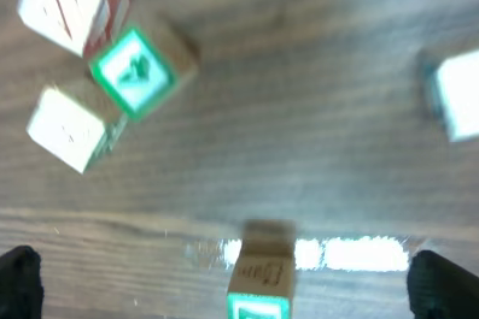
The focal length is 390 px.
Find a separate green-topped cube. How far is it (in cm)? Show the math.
Pixel: (142, 68)
Edge pixels: (110, 94), (174, 34)
Size in pixels = √((174 − 110)² + (94 − 34)²) = 88 px
True size ≈ 3.9 cm
Depth = focal length × true size ÷ size in pixels = 390 × 3.9 ÷ 88 = 17.3 cm
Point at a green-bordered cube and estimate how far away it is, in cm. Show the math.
Pixel: (260, 291)
Edge pixels: (227, 297), (291, 301)
Size in pixels = √((291 − 227)² + (301 − 297)²) = 64 px
True size ≈ 3.0 cm
Depth = focal length × true size ÷ size in pixels = 390 × 3.0 ÷ 64 = 18.3 cm
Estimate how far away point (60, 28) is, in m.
0.160
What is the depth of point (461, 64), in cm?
13.4
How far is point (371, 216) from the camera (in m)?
0.191
